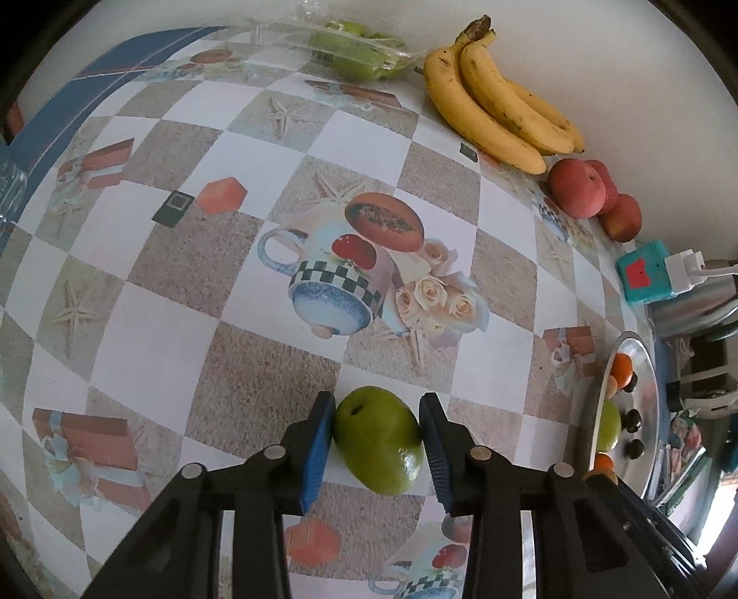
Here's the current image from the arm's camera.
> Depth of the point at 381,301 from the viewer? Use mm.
155 millimeters
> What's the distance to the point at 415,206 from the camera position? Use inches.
7.0 inches
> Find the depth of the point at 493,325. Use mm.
177 millimeters
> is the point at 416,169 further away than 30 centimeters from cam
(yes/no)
No
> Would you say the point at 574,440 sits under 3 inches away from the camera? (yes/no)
No
